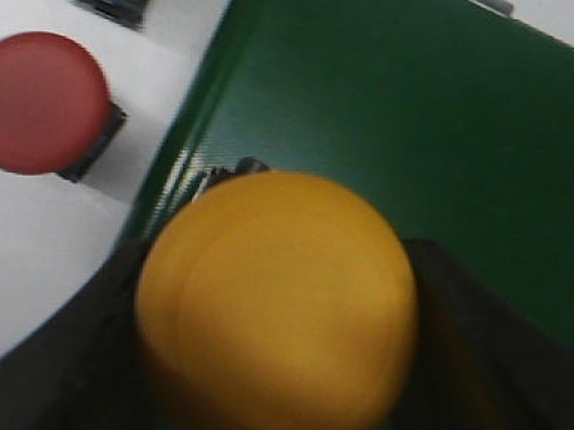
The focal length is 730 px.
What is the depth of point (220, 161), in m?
0.20
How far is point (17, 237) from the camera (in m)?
0.26
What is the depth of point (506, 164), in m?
0.22
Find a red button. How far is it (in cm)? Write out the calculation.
Pixel: (36, 94)
Edges: (2, 40), (65, 165)
Size in the image = sqrt((65 - 2)^2 + (165 - 40)^2) = 140 px
Real size: about 3.7 cm
Depth = focal length * real size / size in the image = 730 * 3.7 / 140 = 19.3 cm
